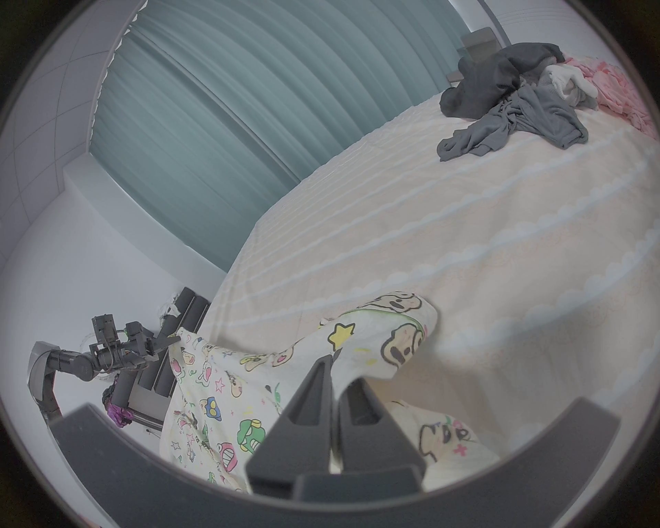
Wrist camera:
Along the camera's viewing axis, the surface at (436, 206) is 207 mm out.
The surface at (436, 188) is more remote from the camera than the surface at (429, 243) by 43 mm.
Measured in 3D, the distance from the surface at (403, 229) to the surface at (436, 188) is 87 mm.
